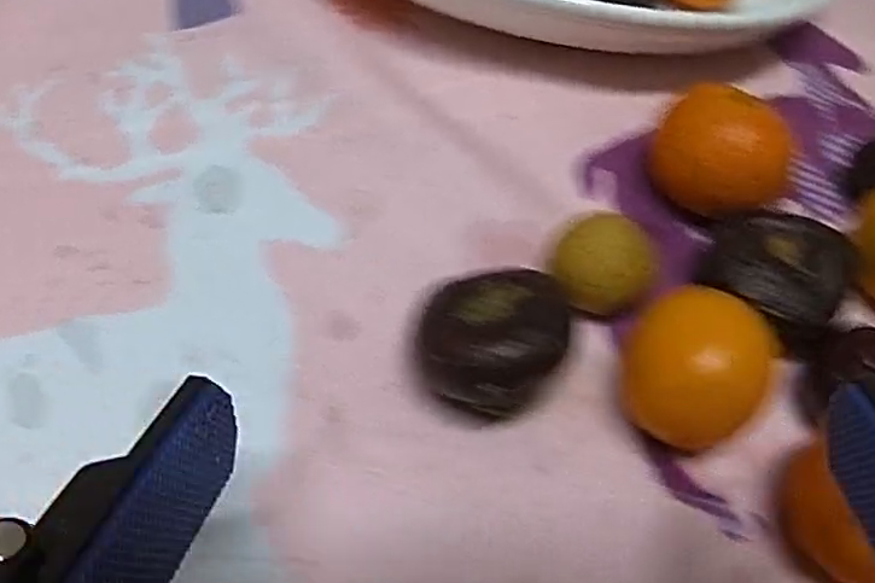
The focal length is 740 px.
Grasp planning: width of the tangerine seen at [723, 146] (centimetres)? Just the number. 4.1
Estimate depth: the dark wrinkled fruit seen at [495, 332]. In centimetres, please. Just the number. 15.1
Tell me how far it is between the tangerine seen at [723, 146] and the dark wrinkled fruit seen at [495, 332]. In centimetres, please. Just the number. 8.8
